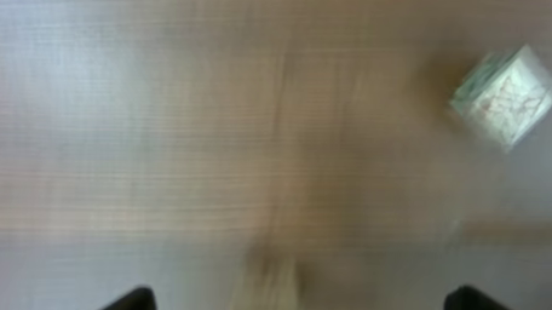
lateral and vertical end effector move to the white cube at (507, 92) = right by 92 mm and up by 24 mm
fingertip approach distance the white cube at (507, 92) = 106 mm
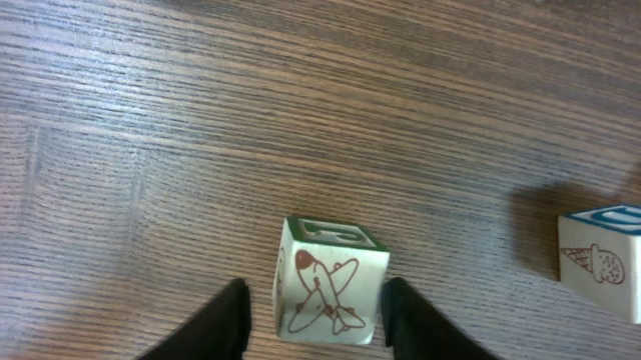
lateral and vertical end effector move to the white cube at (599, 231) = right by 97 mm and up by 7 mm
fingertip approach distance the white cube at (599, 231) = 22 mm
